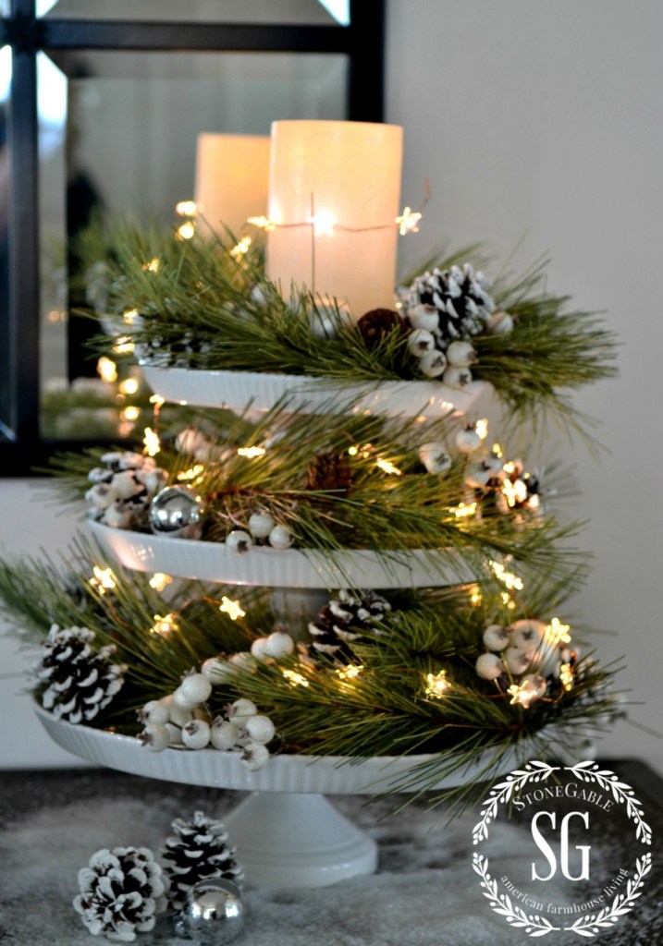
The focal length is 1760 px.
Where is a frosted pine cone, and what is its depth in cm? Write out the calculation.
Position in the image: (197, 856)
Opposite edges: (170, 905), (217, 821)
Size in the image = √((217 − 170)² + (905 − 821)²) = 96 px
True size ≈ 5.5 cm
Depth = focal length × true size / size in the image = 1760 × 5.5 / 96 = 100.8 cm
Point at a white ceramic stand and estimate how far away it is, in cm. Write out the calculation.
Position in the image: (274, 801)
Opposite edges: (46, 730), (512, 767)
Size in the image = √((512 − 46)² + (767 − 730)²) = 467 px
True size ≈ 27.4 cm
Depth = focal length × true size / size in the image = 1760 × 27.4 / 467 = 103.3 cm
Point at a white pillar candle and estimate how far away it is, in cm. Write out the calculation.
Position in the image: (337, 210)
Opposite edges: (329, 121), (354, 320)
Size in the image = √((354 − 329)² + (320 − 121)²) = 201 px
True size ≈ 11.5 cm
Depth = focal length × true size / size in the image = 1760 × 11.5 / 201 = 100.7 cm
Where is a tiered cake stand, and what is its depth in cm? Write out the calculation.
Position in the image: (287, 783)
Opposite edges: (268, 881), (299, 379)
Size in the image = √((299 − 268)² + (881 − 379)²) = 503 px
True size ≈ 28.1 cm
Depth = focal length × true size / size in the image = 1760 × 28.1 / 503 = 98.3 cm
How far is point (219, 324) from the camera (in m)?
0.988
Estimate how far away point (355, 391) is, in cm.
97.2
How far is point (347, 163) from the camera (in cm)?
99.9
